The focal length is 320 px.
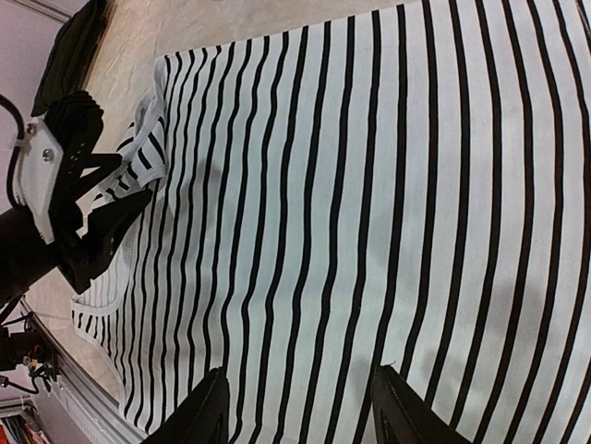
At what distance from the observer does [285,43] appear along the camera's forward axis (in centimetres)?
22.3

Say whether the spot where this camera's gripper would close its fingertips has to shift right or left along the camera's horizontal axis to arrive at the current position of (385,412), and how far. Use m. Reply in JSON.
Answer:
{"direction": "right", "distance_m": 0.024}

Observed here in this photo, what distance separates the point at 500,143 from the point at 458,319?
99mm

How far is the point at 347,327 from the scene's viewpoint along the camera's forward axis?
17.9 cm

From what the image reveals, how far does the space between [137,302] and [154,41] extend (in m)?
0.313

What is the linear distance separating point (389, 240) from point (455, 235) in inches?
1.49

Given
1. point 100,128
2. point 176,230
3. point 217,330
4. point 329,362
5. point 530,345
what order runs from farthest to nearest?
point 176,230 → point 217,330 → point 329,362 → point 100,128 → point 530,345

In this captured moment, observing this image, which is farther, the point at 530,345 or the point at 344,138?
the point at 344,138

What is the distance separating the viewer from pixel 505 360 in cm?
13.3

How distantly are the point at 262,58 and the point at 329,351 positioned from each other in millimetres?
223

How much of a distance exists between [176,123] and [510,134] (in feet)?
0.895

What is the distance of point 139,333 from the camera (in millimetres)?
278

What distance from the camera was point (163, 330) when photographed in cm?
25.9

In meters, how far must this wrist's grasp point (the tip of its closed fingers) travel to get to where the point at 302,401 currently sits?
0.116

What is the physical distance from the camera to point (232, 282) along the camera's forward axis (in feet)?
0.732

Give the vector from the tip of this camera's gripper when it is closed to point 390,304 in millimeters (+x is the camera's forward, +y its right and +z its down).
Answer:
(75, 51, -5)

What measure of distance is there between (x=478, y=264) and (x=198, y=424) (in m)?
0.149

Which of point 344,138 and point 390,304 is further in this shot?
point 344,138

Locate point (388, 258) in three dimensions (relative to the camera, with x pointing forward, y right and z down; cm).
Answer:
(17.2, 5.1, 2.1)

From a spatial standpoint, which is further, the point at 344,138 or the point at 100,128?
the point at 344,138

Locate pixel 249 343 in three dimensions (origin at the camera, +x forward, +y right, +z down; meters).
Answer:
(0.212, -0.034, 0.087)

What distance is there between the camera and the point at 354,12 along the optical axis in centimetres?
19.6

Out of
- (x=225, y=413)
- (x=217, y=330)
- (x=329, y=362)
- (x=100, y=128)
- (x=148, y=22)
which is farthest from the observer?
(x=148, y=22)

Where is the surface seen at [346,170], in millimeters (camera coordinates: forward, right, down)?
(189, 30, -31)

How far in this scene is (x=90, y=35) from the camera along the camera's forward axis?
0.413 meters

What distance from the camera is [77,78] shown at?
1.373 ft

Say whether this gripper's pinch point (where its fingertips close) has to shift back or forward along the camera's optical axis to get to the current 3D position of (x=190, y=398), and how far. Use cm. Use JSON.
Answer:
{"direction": "back", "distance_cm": 2.1}
